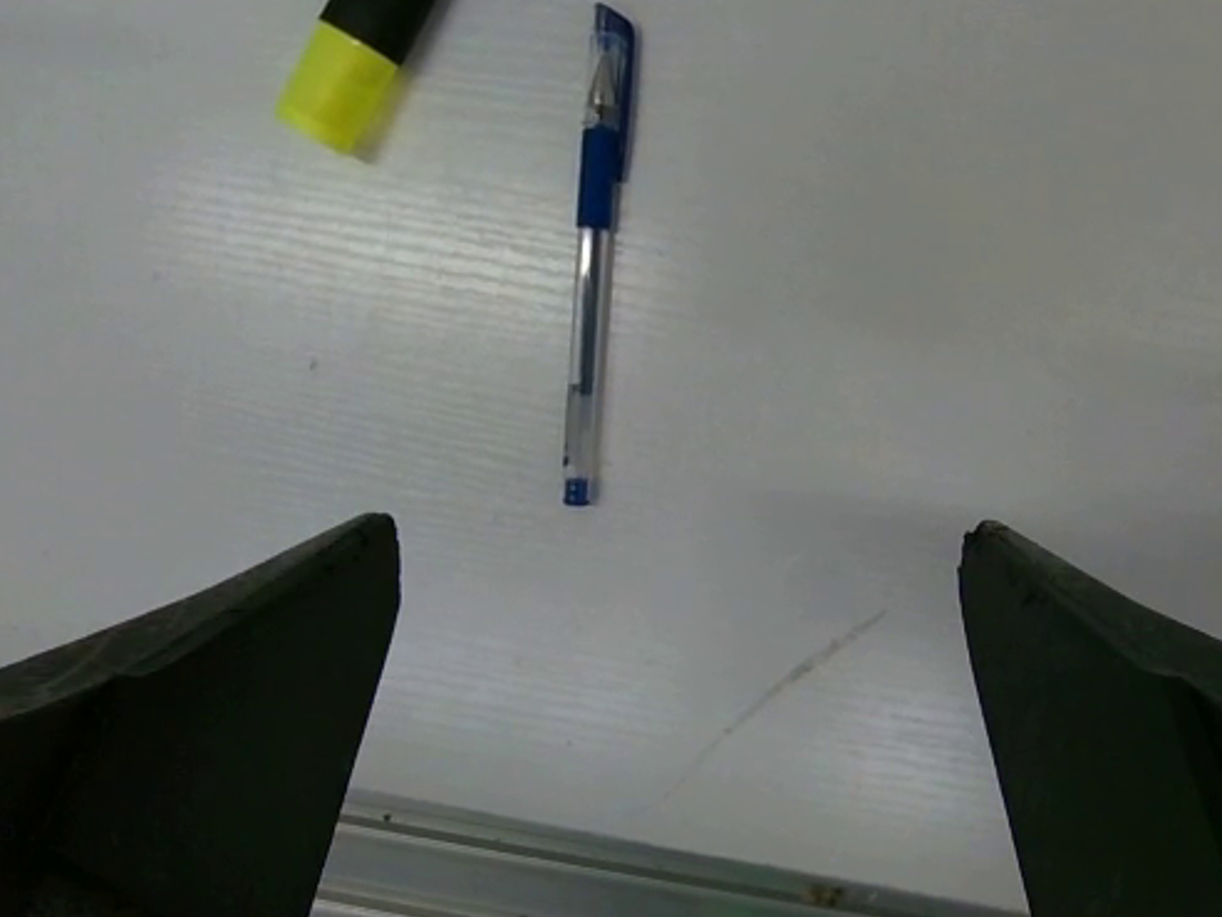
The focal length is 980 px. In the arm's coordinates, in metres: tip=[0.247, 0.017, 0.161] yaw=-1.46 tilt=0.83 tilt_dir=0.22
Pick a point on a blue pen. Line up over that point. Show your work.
Blue pen: pixel (606, 130)
Spot straight below the gripper: (754, 456)
Offset right in the image ≈ -0.044 m
Offset up in the image ≈ 0.095 m
Image right, in the arm's axes = (cos(yaw), sin(yaw)) = (cos(-1.46), sin(-1.46)) = (0.111, -0.994)
Image up, in the arm's axes = (-sin(yaw), cos(yaw)) = (0.994, 0.111)
Move = offset right * image right + offset up * image up = -0.044 * (0.111, -0.994) + 0.095 * (0.994, 0.111) = (0.090, 0.054) m
Target = tip + move = (0.247, 0.017) + (0.090, 0.054) = (0.337, 0.071) m
Distance to move = sqrt(0.090^2 + 0.054^2) = 0.105 m
Lined up already (within 0.02 m)? 0.105 >= 0.02, so no
